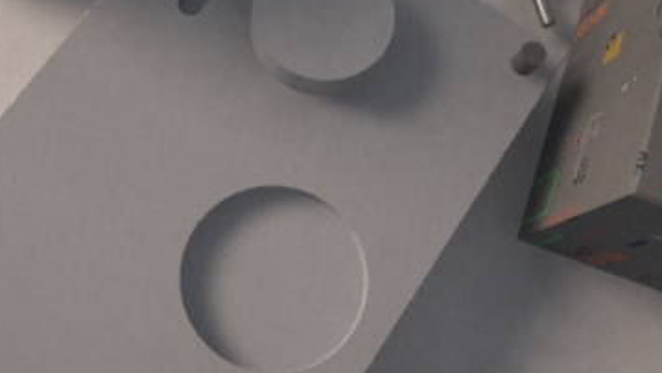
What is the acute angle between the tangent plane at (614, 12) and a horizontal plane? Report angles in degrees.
90
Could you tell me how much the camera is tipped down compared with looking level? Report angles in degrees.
73
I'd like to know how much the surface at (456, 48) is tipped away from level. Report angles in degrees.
0
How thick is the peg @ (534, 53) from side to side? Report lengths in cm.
0.7
